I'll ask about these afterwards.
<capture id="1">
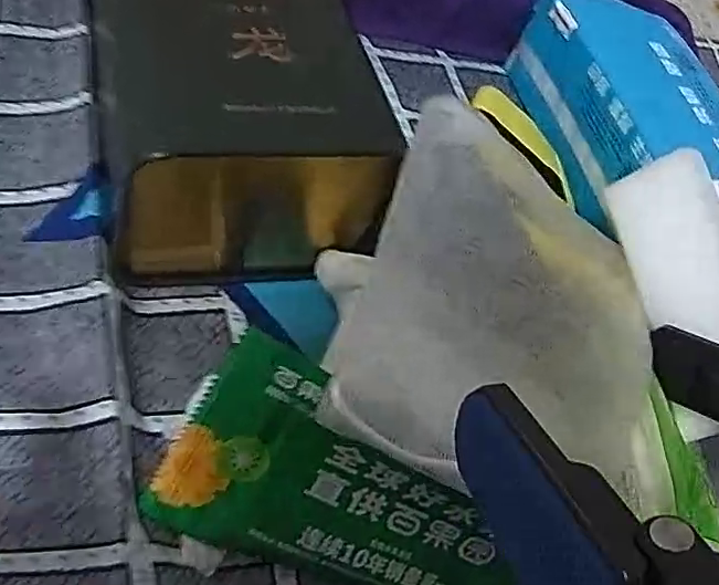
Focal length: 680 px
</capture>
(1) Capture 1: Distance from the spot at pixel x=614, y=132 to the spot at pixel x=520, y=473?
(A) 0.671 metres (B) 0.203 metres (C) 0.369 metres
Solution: B
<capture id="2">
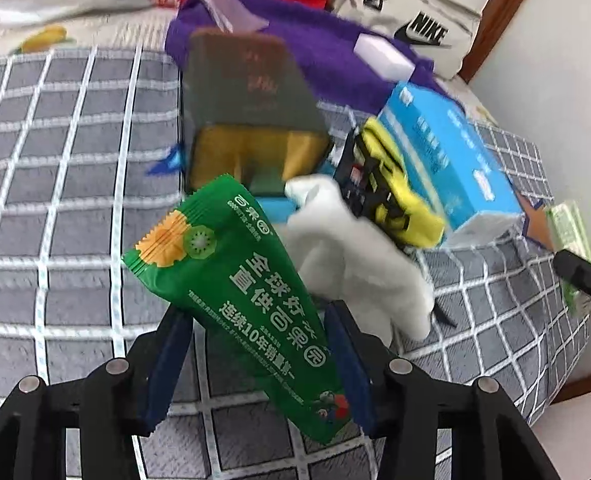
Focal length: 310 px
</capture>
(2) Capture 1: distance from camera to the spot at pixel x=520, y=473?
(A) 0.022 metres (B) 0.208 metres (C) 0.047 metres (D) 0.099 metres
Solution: D
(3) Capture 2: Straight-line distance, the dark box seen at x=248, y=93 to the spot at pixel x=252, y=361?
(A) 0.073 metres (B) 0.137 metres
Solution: B
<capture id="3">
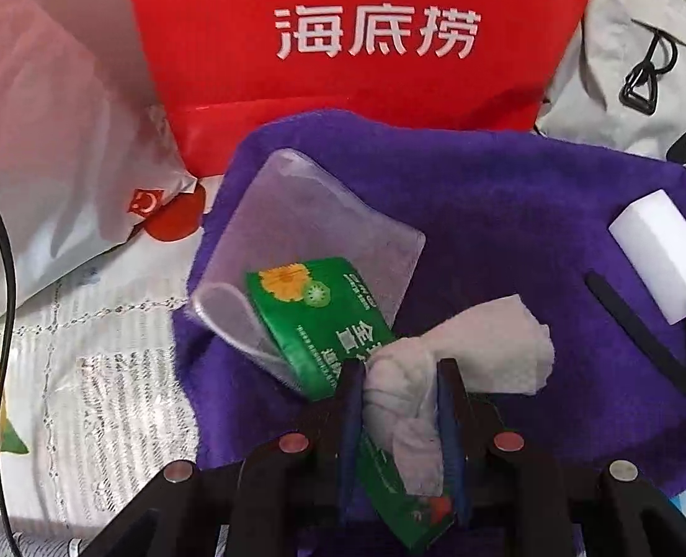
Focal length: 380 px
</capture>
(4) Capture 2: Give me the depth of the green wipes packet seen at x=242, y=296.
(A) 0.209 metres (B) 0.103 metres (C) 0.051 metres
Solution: B
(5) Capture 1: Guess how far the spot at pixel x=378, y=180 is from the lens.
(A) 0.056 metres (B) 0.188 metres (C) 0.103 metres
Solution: B
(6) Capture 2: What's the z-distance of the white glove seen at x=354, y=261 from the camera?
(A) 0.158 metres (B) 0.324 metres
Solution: A
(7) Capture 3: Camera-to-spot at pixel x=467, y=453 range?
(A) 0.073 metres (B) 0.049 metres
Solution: A
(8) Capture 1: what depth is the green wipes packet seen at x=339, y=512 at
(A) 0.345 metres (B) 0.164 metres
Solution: B
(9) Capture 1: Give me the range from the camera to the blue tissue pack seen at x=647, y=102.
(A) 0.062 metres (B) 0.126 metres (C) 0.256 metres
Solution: C
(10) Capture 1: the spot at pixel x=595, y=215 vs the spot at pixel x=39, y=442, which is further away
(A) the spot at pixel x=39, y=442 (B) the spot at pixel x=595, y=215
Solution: B
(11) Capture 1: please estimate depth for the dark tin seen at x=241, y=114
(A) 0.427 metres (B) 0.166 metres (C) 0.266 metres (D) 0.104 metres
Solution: B
